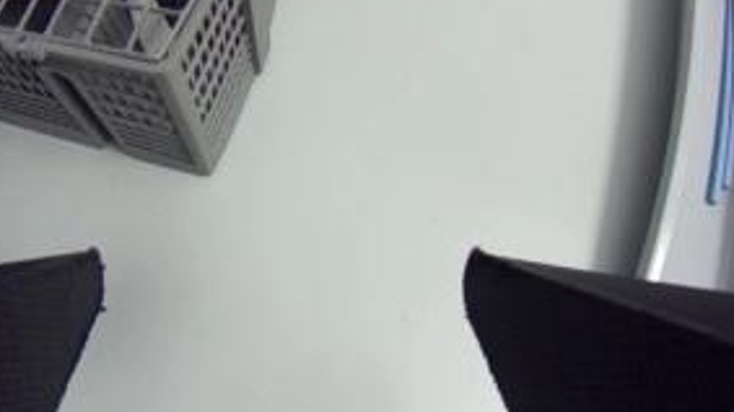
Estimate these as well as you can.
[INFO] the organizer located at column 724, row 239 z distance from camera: 12.1 inches
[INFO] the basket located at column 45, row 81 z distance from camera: 8.6 inches
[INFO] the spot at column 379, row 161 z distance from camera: 12.1 inches
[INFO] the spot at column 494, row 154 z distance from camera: 12.3 inches
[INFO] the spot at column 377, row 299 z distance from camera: 11.3 inches
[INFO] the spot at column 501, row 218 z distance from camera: 11.9 inches
